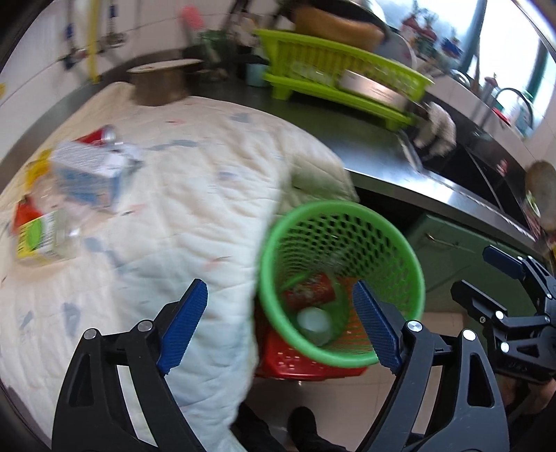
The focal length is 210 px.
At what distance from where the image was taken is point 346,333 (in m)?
0.44

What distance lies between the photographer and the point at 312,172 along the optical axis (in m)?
0.33

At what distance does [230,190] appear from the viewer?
254mm

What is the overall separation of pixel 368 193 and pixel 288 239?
0.18m

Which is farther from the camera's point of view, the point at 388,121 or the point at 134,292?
the point at 388,121

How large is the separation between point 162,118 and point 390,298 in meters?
0.57

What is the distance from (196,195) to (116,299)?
0.494ft

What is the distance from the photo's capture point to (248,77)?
1.625 ft

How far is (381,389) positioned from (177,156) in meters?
1.16

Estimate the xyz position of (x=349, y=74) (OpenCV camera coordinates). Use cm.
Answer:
(14.3, -31.0, 34.6)

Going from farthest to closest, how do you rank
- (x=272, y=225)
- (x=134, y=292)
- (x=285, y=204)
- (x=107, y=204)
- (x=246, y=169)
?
(x=285, y=204), (x=272, y=225), (x=246, y=169), (x=107, y=204), (x=134, y=292)

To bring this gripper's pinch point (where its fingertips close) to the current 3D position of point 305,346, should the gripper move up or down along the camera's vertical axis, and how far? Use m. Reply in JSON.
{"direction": "down", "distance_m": 0.108}

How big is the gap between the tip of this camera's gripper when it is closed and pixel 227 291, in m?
0.08

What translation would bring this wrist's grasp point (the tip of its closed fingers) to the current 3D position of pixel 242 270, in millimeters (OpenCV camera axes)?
(-36, 10, 75)

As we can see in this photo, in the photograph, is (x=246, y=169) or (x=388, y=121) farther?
(x=388, y=121)

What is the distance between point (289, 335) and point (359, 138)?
38.8cm

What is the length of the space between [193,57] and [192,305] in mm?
661

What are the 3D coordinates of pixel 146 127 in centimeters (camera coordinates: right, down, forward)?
(-25.9, -18.9, 32.6)

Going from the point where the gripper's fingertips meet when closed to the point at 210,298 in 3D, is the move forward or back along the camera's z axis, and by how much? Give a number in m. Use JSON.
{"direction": "forward", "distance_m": 0.049}

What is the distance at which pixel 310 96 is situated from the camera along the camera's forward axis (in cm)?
50.5

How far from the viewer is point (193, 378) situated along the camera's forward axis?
135 millimetres

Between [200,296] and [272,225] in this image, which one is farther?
[272,225]

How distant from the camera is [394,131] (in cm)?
46.1

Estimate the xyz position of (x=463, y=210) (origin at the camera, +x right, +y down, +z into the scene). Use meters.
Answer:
(0.399, -0.032, 0.337)

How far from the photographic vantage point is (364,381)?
2.395 ft

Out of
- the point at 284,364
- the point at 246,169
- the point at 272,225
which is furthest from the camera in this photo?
the point at 284,364

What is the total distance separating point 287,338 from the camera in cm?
23.0
